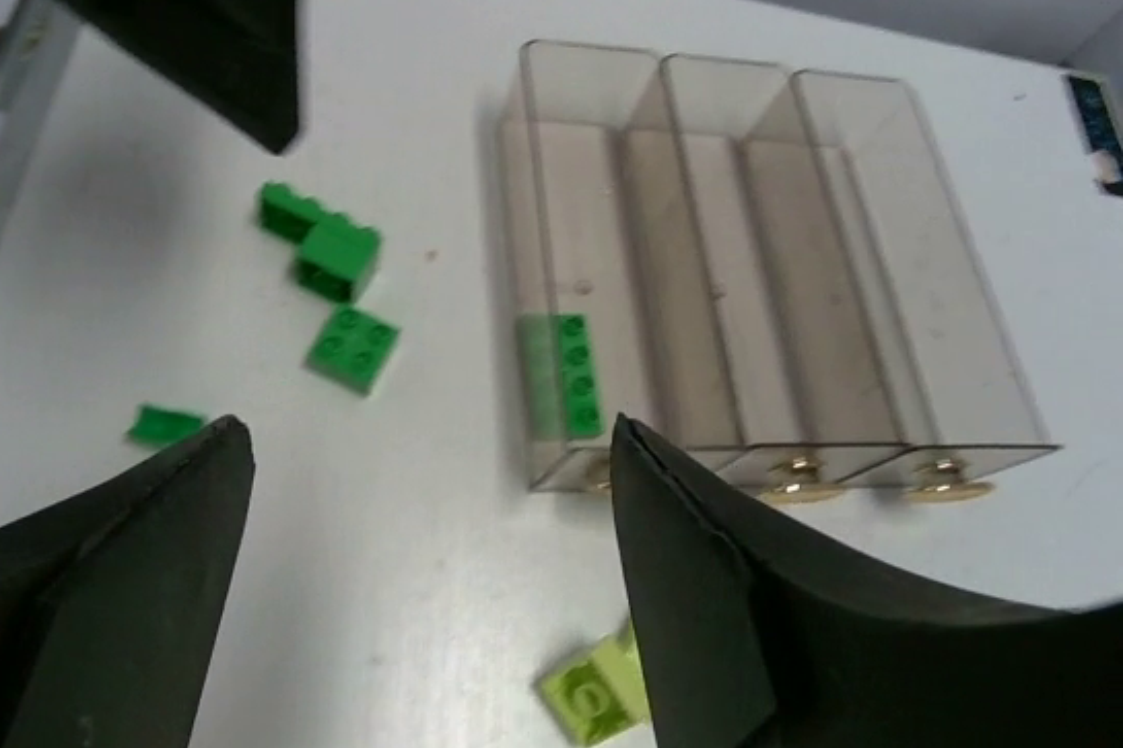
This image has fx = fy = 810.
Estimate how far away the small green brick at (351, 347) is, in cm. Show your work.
Real size ≈ 3.4 cm
Edges: (336, 379), (368, 315)
Size in the image = √((368 - 336)² + (379 - 315)²) = 72 px
Distance = focal length × real size / size in the image = 810 × 3.4 / 72 = 38.2 cm
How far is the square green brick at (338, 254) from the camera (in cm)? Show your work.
Real size ≈ 3.9 cm
Edges: (319, 294), (353, 226)
Size in the image = √((353 - 319)² + (294 - 226)²) = 76 px
Distance = focal length × real size / size in the image = 810 × 3.9 / 76 = 41.6 cm
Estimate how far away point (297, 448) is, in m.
0.369
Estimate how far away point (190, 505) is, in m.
0.117
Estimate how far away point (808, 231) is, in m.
0.439
